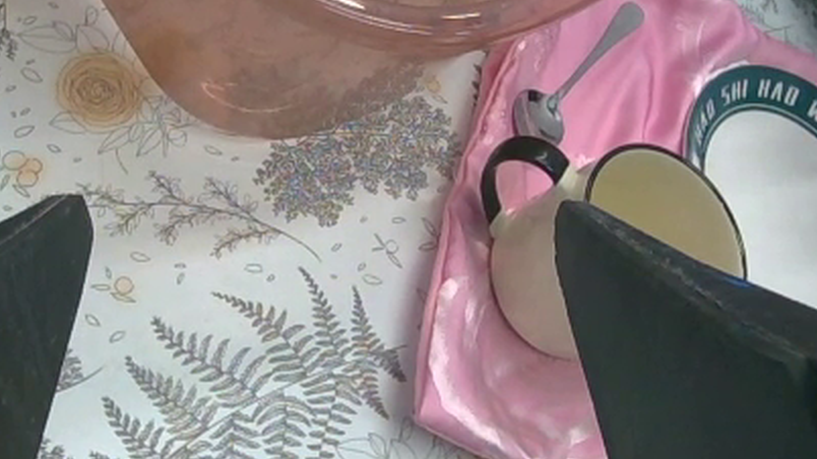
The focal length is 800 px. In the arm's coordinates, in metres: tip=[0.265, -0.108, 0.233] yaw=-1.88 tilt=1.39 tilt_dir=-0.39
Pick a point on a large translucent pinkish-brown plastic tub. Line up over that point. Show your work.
Large translucent pinkish-brown plastic tub: at (287, 1)
Going straight down, the gripper lands at: (122, 392)
Gap right in the picture ≈ 0.010 m
Gap up in the picture ≈ 0.090 m
Picture right, in the arm's axes = (cos(yaw), sin(yaw)) = (cos(-1.88), sin(-1.88)) = (-0.304, -0.953)
Picture up, in the arm's axes = (-sin(yaw), cos(yaw)) = (0.953, -0.304)
Move = gap right × picture right + gap up × picture up = 0.010 × (-0.304, -0.953) + 0.090 × (0.953, -0.304) = (0.083, -0.037) m
New position = tip + move = (0.265, -0.108) + (0.083, -0.037) = (0.348, -0.145) m
Distance to move = √(0.083² + (-0.037)²) = 0.091 m
Lined up before the move (within 0.02 m)? 0.091 ≥ 0.02, so no
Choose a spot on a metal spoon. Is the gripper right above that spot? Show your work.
Metal spoon: at (535, 112)
Going straight down, the gripper lands at: (122, 392)
Gap right in the picture ≈ 0.201 m
Gap up in the picture ≈ 0.159 m
Picture right, in the arm's axes = (cos(yaw), sin(yaw)) = (cos(-1.88), sin(-1.88)) = (-0.304, -0.953)
Picture up, in the arm's axes = (-sin(yaw), cos(yaw)) = (0.953, -0.304)
Move = gap right × picture right + gap up × picture up = 0.201 × (-0.304, -0.953) + 0.159 × (0.953, -0.304) = (0.090, -0.240) m
New position = tip + move = (0.265, -0.108) + (0.090, -0.240) = (0.355, -0.348) m
Distance to move = √(0.090² + (-0.240)²) = 0.256 m
Lined up (within 0.02 m)? 0.256 ≥ 0.02, so no
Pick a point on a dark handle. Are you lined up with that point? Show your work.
Dark handle: at (521, 149)
Going straight down, the gripper lands at: (122, 392)
Gap right in the picture ≈ 0.151 m
Gap up in the picture ≈ 0.105 m
Picture right, in the arm's axes = (cos(yaw), sin(yaw)) = (cos(-1.88), sin(-1.88)) = (-0.304, -0.953)
Picture up, in the arm's axes = (-sin(yaw), cos(yaw)) = (0.953, -0.304)
Move = gap right × picture right + gap up × picture up = 0.151 × (-0.304, -0.953) + 0.105 × (0.953, -0.304) = (0.054, -0.176) m
New position = tip + move = (0.265, -0.108) + (0.054, -0.176) = (0.319, -0.284) m
Distance to move = √(0.054² + (-0.176)²) = 0.184 m
Lined up (within 0.02 m)? 0.184 ≥ 0.02, so no
